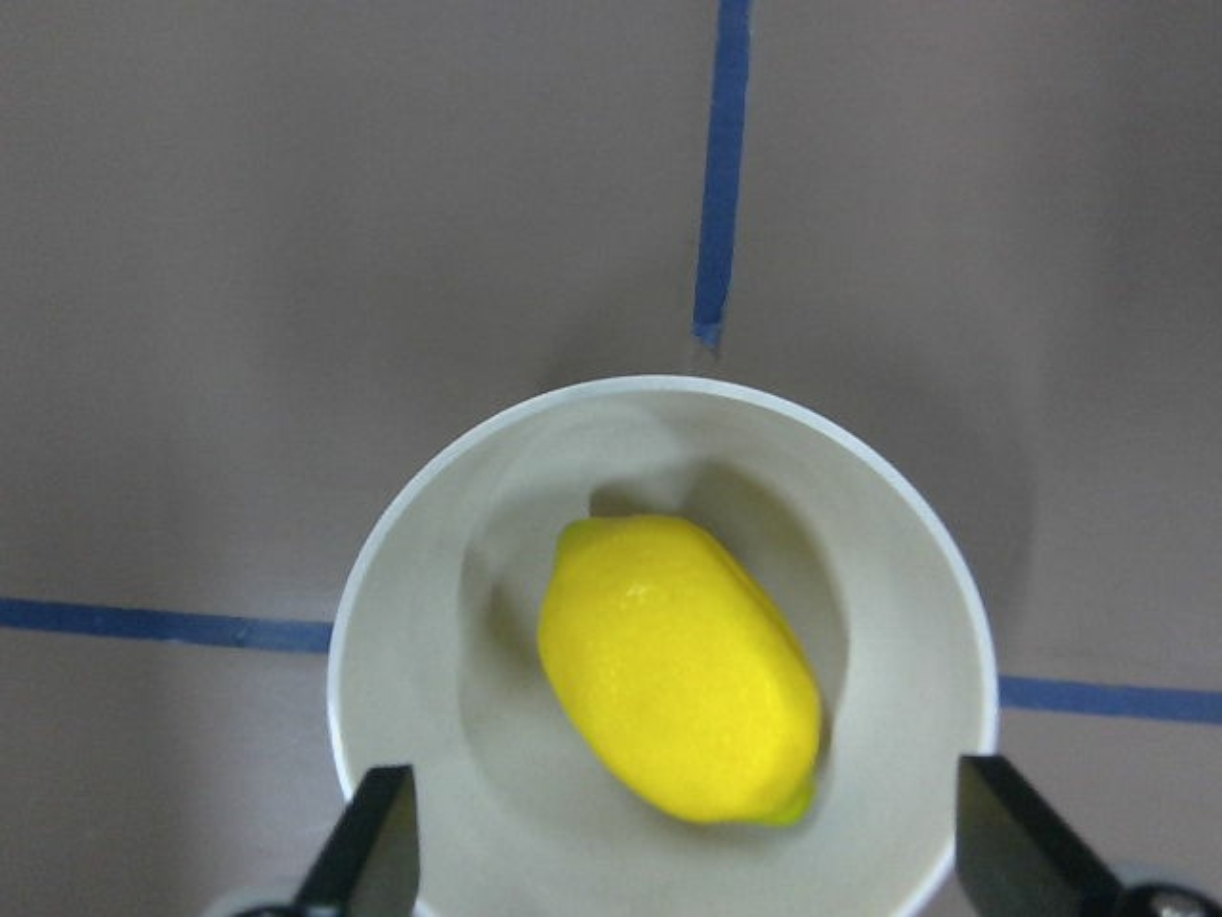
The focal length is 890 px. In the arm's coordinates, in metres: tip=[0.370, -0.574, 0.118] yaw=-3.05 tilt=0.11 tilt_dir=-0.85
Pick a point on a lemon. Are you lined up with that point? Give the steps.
Lemon: at (678, 667)
Spot straight below the gripper: (680, 697)
Gap right in the picture ≈ 0.000 m
Gap up in the picture ≈ 0.007 m
Picture right, in the arm's axes = (cos(yaw), sin(yaw)) = (cos(-3.05), sin(-3.05)) = (-0.996, -0.091)
Picture up, in the arm's axes = (-sin(yaw), cos(yaw)) = (0.091, -0.996)
Move = gap right · picture right + gap up · picture up = 0.000 · (-0.996, -0.091) + 0.007 · (0.091, -0.996) = (0.001, -0.007) m
New position = tip + move = (0.370, -0.574) + (0.001, -0.007) = (0.371, -0.581) m
Distance to move = √(0.001² + (-0.007)²) = 0.007 m
Lined up (within 0.02 m)? 0.007 < 0.02, so yes
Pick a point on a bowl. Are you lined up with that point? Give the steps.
Bowl: at (659, 394)
Spot straight below the gripper: (680, 697)
Gap right in the picture ≈ -0.003 m
Gap up in the picture ≈ 0.071 m
Picture right, in the arm's axes = (cos(yaw), sin(yaw)) = (cos(-3.05), sin(-3.05)) = (-0.996, -0.091)
Picture up, in the arm's axes = (-sin(yaw), cos(yaw)) = (0.091, -0.996)
Move = gap right · picture right + gap up · picture up = -0.003 · (-0.996, -0.091) + 0.071 · (0.091, -0.996) = (0.009, -0.070) m
New position = tip + move = (0.370, -0.574) + (0.009, -0.070) = (0.379, -0.644) m
Distance to move = √(0.009² + (-0.070)²) = 0.071 m
Lined up (within 0.02 m)? 0.071 ≥ 0.02, so no
